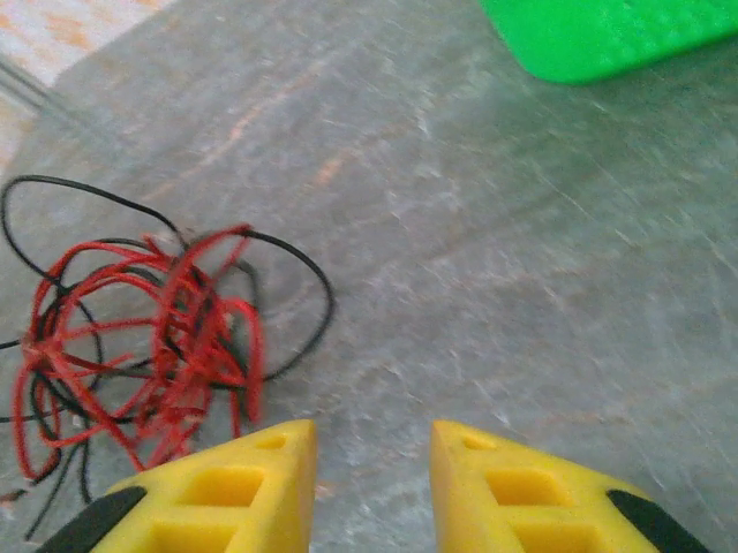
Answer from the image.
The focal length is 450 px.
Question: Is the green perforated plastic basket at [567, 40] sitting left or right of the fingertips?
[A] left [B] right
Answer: [B] right

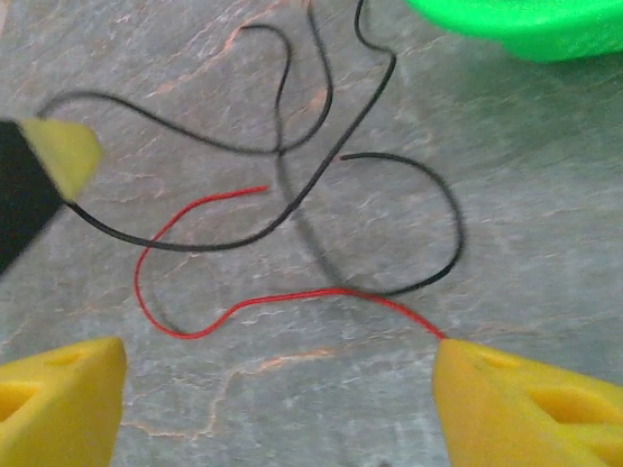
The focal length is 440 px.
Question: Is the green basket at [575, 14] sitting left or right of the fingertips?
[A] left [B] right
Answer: [B] right

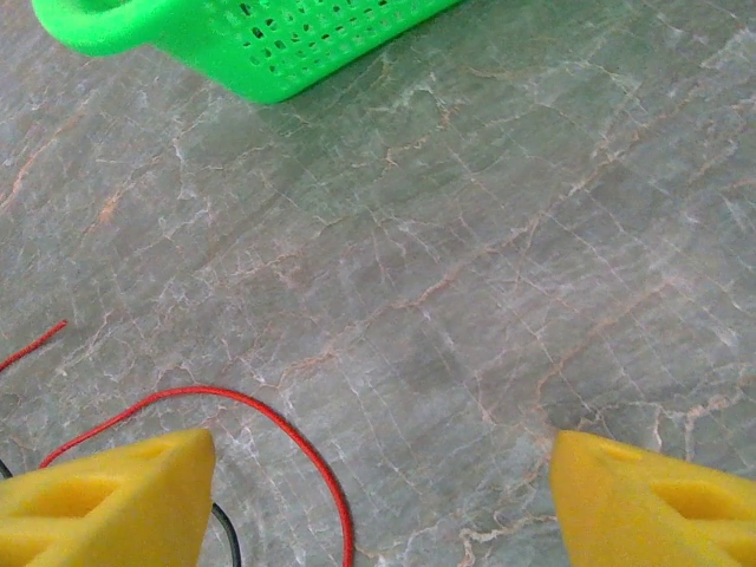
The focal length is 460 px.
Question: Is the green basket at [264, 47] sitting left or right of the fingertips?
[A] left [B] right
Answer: [A] left

